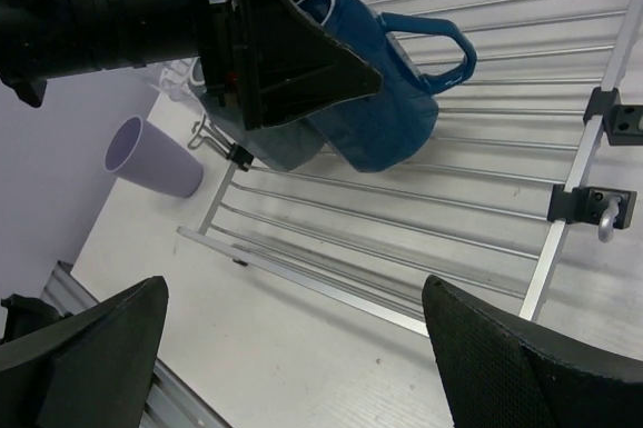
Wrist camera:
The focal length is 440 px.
In a camera frame with z pointing forward, is the z-offset from the dark blue mug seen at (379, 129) to the purple cup negative or positive? -> Positive.
If the photo is flipped horizontally, on which side of the purple cup would the dark blue mug appear: left or right? -> Left.
After a 90-degree clockwise rotation of the image, is the dark blue mug positioned above or below the purple cup? -> Below.
Which half of the picture (right or left) would you mask so that the part of the rack seen at (550, 18) disappears? -> Right.
If the dark blue mug were perfectly sharp in this shot, would any blur on the purple cup come from it being in front of the focus or behind the focus? -> Behind the focus.
